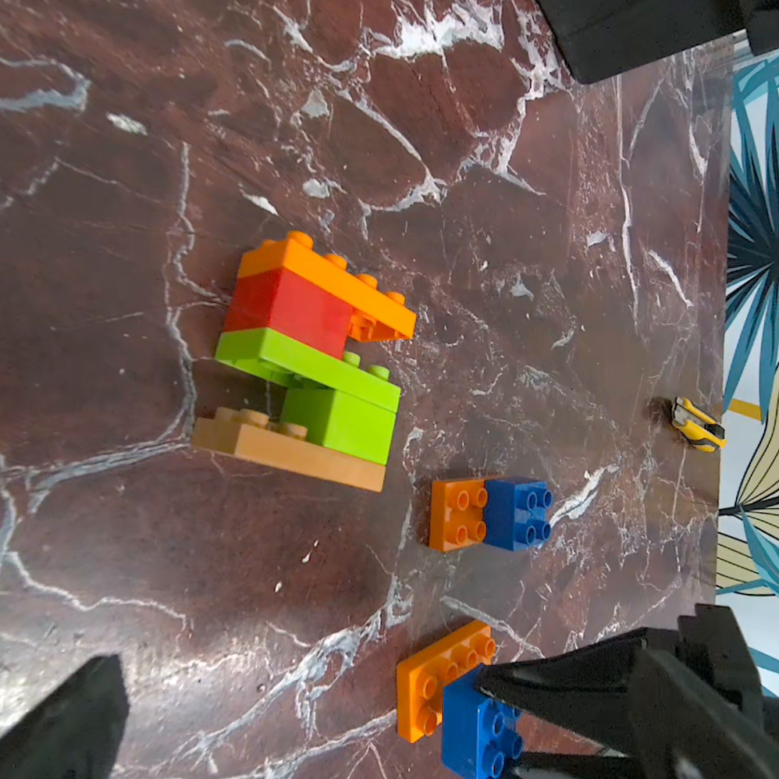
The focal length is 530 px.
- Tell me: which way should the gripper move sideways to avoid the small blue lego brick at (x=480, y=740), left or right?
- left
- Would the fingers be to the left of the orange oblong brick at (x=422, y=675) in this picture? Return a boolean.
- true
